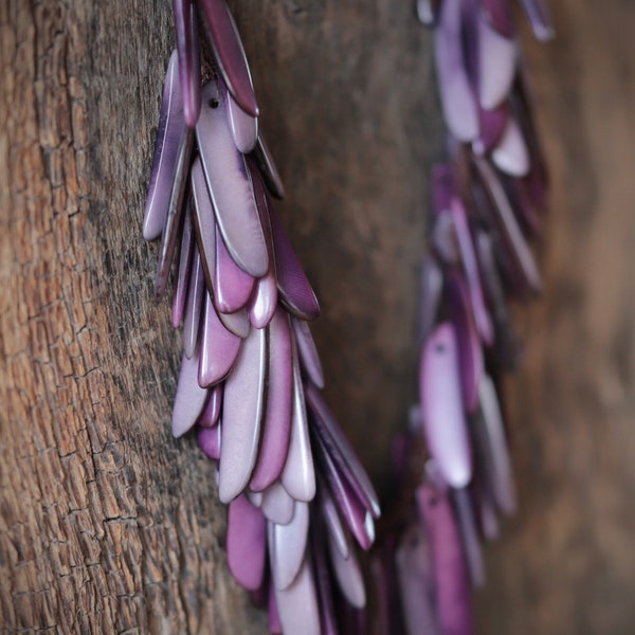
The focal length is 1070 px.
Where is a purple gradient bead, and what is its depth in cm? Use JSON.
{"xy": [241, 416], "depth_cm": 21.5}
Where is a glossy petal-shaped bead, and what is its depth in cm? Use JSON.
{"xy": [230, 187], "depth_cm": 20.5}
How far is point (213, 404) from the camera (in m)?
0.217
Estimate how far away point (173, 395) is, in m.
0.223
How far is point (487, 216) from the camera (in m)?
0.281
